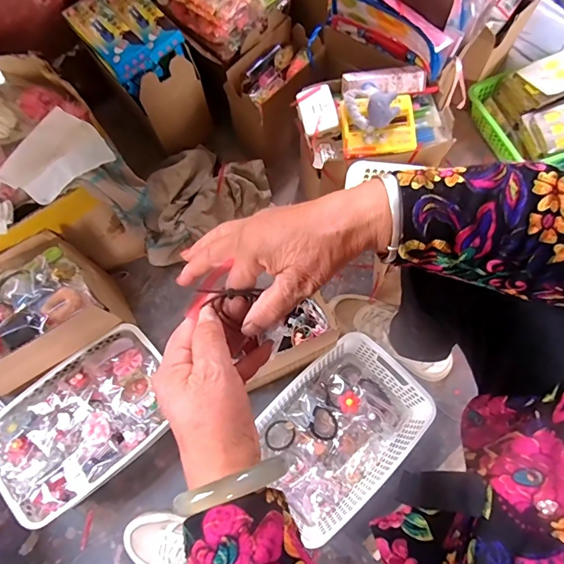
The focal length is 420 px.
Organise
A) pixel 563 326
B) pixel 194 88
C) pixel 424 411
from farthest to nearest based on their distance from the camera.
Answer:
pixel 194 88
pixel 424 411
pixel 563 326

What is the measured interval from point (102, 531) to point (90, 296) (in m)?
0.402

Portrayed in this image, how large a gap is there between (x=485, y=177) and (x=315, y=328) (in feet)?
1.487

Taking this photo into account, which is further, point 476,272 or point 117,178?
point 117,178

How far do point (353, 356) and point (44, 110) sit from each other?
2.221ft

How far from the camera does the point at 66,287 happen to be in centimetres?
62.8

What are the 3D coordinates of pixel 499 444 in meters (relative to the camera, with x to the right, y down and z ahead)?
(0.186, 0.139, 0.352)

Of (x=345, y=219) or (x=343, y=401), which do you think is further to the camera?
(x=343, y=401)

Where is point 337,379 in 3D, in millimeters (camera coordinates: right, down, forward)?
(99, 175, 744)

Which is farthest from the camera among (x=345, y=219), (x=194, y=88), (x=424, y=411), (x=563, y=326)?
(x=194, y=88)

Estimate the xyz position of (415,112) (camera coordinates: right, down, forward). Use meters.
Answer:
(0.223, -0.282, 0.704)

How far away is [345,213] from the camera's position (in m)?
0.276

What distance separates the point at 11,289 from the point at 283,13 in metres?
0.720

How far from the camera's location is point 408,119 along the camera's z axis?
682 millimetres

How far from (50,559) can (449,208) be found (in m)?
0.807

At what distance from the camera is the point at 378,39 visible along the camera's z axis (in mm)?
744

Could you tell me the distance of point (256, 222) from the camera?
30.1 centimetres

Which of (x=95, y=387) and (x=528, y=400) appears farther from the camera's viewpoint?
(x=95, y=387)

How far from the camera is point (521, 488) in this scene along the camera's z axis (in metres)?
0.237

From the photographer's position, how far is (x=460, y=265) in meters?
0.296

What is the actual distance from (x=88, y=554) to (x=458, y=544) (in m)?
0.625

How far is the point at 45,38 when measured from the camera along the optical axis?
868 mm

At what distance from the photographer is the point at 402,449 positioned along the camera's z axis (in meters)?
0.660
